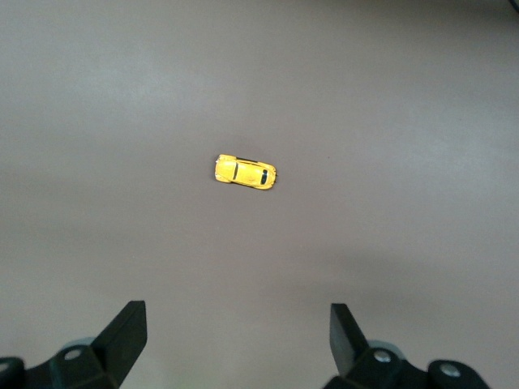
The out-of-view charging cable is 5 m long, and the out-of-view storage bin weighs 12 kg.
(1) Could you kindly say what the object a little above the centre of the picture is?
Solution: A yellow toy car
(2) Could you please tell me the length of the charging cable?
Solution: 5 m
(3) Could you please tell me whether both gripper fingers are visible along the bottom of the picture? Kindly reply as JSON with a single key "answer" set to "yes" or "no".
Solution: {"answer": "yes"}
(4) Distance from the jaw tips to the car near (246, 172) along the approach axis?
Solution: 15.0 inches
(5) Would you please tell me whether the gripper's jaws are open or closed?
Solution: Open
